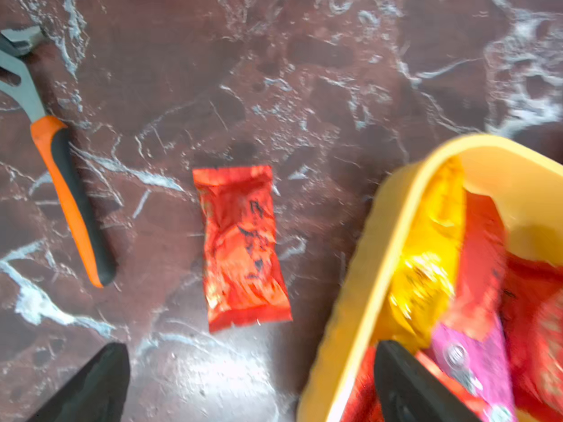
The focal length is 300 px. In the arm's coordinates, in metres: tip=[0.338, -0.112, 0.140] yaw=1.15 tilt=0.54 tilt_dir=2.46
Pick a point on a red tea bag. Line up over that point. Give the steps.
Red tea bag: pixel (244, 283)
Going straight down, the gripper lands at: (228, 278)
Offset right in the image ≈ 0.009 m
Offset up in the image ≈ -0.004 m
Image right, in the arm's axes = (cos(yaw), sin(yaw)) = (cos(1.15), sin(1.15)) = (0.408, 0.913)
Image up, in the arm's axes = (-sin(yaw), cos(yaw)) = (-0.913, 0.408)
Move = offset right × image right + offset up × image up = 0.009 × (0.408, 0.913) + (-0.004) × (-0.913, 0.408) = (0.007, 0.007) m
New position = tip + move = (0.338, -0.112) + (0.007, 0.007) = (0.345, -0.105) m
Distance to move = √(0.007² + 0.007²) = 0.010 m
Lined up already (within 0.02 m)? 0.010 < 0.02, so yes
